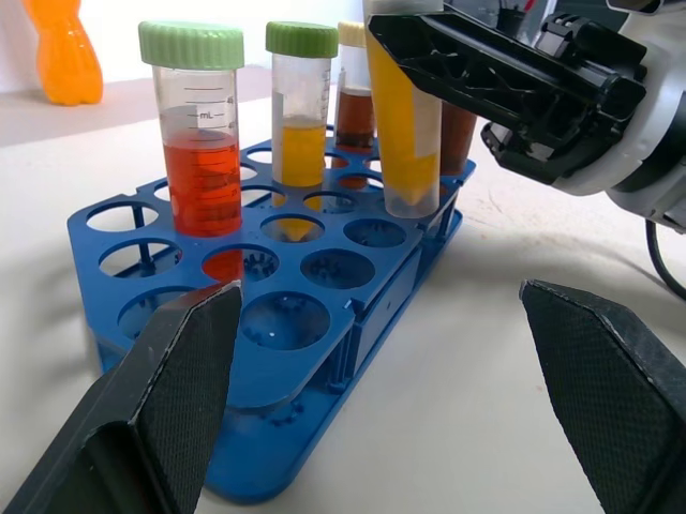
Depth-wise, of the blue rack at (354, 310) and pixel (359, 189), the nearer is the blue rack at (354, 310).
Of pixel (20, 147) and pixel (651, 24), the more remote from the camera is pixel (20, 147).
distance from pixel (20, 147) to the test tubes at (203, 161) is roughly 29.9 centimeters
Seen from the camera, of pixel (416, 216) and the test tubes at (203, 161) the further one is pixel (416, 216).
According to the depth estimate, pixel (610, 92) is 15.1 centimeters from the camera.
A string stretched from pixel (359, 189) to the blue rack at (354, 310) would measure 12.2 centimeters.
